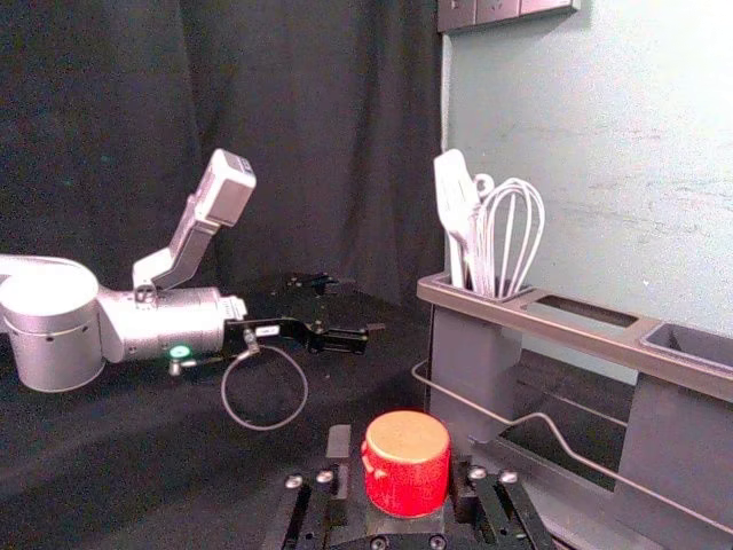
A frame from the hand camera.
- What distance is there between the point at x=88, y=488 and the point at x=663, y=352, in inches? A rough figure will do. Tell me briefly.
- About 17 inches, straight-line.
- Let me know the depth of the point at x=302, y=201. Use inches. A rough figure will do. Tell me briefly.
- Roughly 35 inches from the viewpoint.
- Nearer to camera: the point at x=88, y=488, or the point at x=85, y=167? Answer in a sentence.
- That's the point at x=88, y=488.
